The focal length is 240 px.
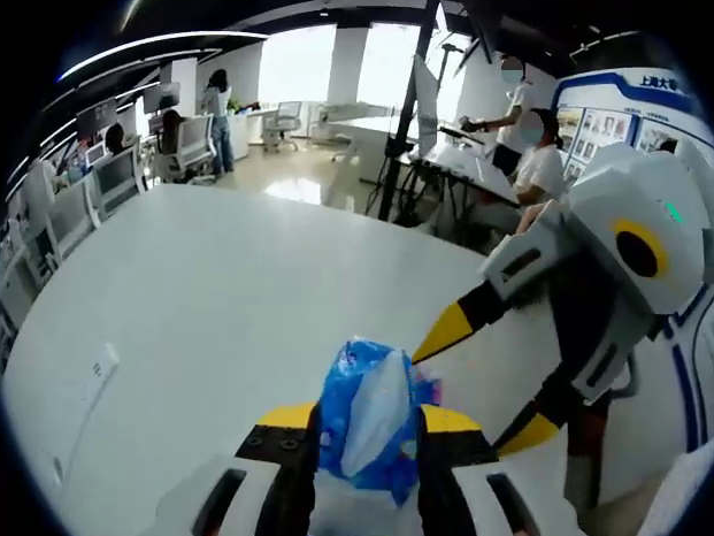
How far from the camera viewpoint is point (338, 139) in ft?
12.244

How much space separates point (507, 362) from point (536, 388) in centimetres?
5.6

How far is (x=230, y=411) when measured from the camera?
18.0 centimetres

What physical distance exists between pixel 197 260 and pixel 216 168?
2.874 meters

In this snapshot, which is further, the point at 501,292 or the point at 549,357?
the point at 549,357

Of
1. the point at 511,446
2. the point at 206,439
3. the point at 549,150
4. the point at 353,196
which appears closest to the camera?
the point at 511,446

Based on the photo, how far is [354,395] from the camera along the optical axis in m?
0.152

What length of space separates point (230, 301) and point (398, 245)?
0.273m

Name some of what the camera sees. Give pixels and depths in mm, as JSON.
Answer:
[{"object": "blue plastic soft packet", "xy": [362, 406], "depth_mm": 147}]

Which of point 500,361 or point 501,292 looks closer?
point 501,292

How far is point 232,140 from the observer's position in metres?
2.814

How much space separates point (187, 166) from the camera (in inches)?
76.51

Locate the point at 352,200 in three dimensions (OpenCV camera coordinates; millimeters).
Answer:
(-47, -642, 2264)

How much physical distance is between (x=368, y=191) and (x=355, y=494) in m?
2.524

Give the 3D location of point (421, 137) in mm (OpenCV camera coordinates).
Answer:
(137, -294, 472)

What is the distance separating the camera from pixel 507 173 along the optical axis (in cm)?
160.5

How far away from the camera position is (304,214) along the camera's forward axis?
0.454 metres

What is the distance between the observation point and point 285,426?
7.6 cm
